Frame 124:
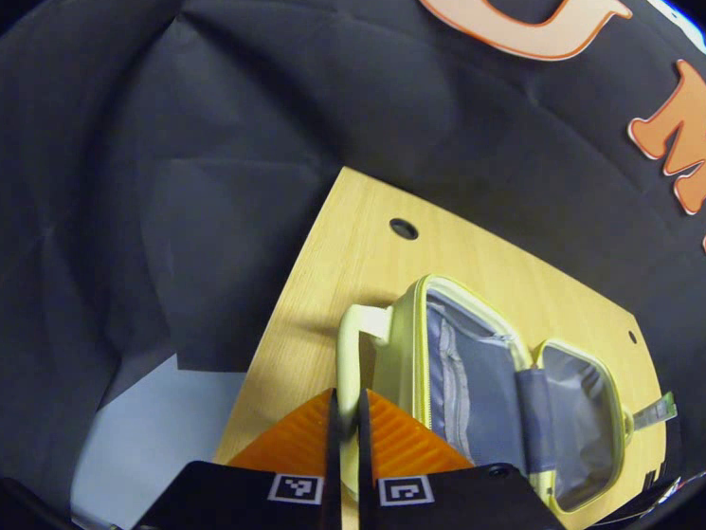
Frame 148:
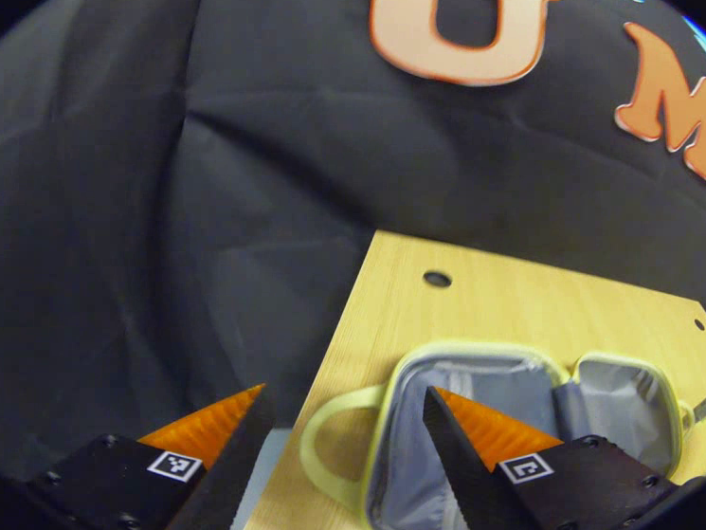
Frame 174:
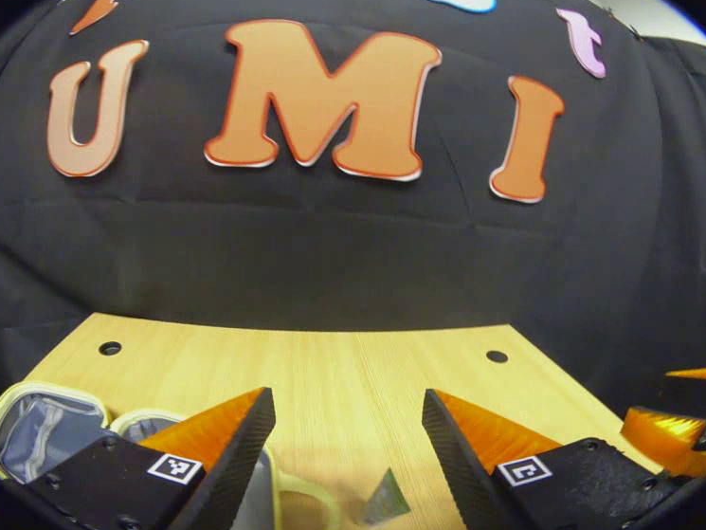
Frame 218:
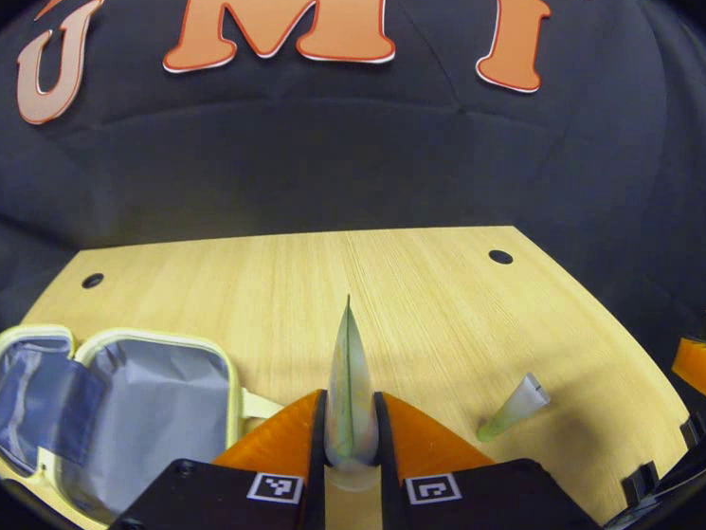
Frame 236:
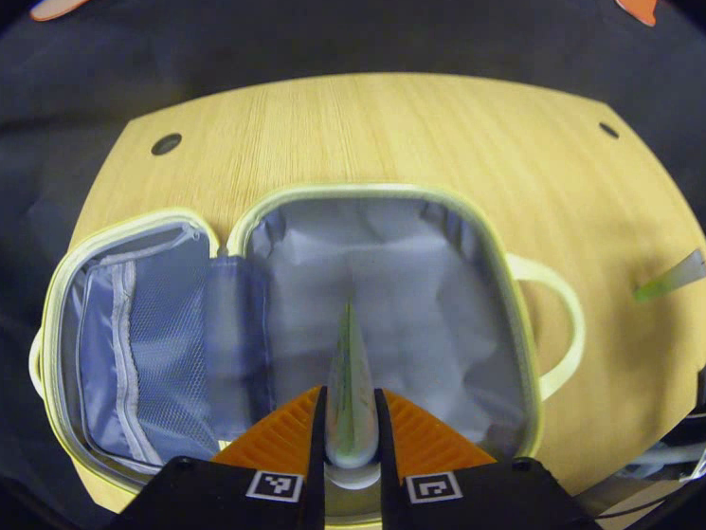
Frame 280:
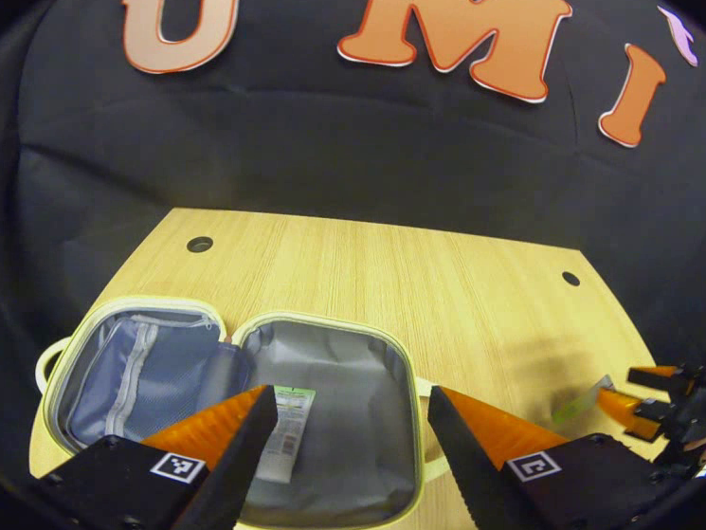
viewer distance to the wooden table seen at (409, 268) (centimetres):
62
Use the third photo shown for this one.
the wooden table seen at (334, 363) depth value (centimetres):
60
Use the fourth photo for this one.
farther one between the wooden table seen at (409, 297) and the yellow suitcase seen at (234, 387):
wooden table
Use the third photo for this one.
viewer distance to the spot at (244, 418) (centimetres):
11
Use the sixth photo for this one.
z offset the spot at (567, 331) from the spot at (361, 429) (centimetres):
17
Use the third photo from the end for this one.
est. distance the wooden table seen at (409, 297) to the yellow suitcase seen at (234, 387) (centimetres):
33
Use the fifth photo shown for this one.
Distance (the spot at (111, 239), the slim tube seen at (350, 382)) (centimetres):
31
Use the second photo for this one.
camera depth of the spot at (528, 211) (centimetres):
57
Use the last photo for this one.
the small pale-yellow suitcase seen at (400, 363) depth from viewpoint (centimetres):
37
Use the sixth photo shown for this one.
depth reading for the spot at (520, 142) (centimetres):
50
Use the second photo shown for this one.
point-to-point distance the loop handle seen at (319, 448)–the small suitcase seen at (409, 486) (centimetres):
10
